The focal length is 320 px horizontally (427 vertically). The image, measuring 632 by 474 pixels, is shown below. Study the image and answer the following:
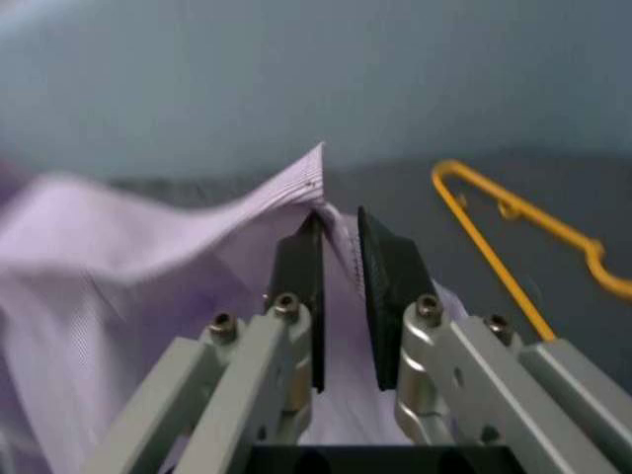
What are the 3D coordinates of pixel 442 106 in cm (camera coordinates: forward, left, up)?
(53.1, -21.7, 16.5)

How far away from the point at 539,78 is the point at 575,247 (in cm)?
18.9

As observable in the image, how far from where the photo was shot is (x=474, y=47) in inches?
18.46

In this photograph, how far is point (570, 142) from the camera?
482mm

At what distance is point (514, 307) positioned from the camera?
36.8cm

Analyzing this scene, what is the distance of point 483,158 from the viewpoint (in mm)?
549

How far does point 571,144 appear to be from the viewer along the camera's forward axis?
1.585 ft

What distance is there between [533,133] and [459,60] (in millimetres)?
147

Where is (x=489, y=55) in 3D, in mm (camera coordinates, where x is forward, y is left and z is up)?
(466, -259, 201)

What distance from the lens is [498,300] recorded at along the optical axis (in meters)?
0.380

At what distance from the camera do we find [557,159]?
19.60 inches

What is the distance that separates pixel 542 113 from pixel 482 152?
3.67 inches

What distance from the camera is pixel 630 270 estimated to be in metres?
0.367
